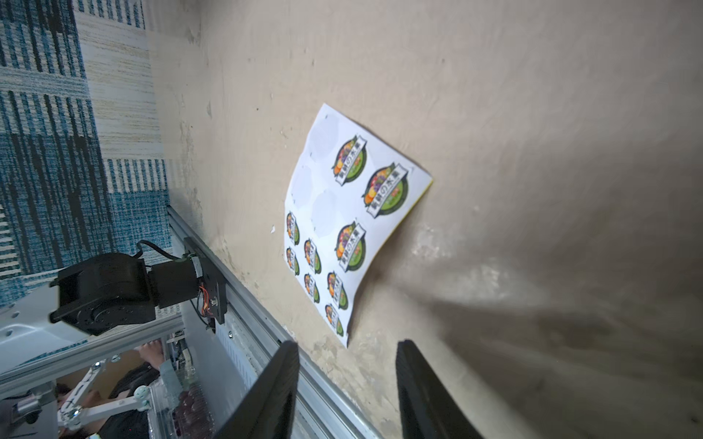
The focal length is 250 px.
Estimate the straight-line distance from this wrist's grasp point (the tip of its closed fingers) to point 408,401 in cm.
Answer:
2.4

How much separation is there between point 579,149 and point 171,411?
82.6cm

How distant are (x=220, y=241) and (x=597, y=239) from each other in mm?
347

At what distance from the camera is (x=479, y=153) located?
0.276ft

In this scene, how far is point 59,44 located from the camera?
46.2 cm

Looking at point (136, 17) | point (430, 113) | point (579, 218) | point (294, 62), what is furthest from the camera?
point (136, 17)

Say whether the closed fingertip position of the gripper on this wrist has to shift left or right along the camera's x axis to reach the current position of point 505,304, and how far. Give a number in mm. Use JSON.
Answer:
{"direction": "right", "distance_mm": 54}

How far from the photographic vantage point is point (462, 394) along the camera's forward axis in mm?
101

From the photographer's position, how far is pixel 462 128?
0.285 ft

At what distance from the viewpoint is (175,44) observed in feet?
1.135

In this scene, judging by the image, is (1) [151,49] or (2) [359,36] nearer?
(2) [359,36]

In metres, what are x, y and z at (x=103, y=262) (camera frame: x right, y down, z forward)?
(-0.316, 0.054, 0.319)

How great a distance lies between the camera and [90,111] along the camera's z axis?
1.669 ft

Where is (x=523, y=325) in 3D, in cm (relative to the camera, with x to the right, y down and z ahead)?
(5.8, 3.4, 8.2)

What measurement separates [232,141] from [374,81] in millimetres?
181

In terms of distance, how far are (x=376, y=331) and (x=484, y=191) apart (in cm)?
8.9

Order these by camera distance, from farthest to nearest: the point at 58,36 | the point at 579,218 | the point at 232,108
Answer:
the point at 58,36 > the point at 232,108 > the point at 579,218

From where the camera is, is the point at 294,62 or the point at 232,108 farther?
the point at 232,108

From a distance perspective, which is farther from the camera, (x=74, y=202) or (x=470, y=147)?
(x=74, y=202)

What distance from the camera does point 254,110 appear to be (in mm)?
198

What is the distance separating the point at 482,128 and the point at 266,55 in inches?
6.20

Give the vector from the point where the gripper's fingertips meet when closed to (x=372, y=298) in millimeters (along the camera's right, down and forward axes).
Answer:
(13, -10, 38)

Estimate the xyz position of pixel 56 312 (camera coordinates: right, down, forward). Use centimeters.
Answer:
(-32.8, 10.0, 27.8)

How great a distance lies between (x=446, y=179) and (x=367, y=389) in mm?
124

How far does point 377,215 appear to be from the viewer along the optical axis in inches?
4.29

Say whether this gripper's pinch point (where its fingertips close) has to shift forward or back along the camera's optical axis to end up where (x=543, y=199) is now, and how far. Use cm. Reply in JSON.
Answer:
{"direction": "back", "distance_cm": 2.2}

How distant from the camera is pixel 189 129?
0.355m
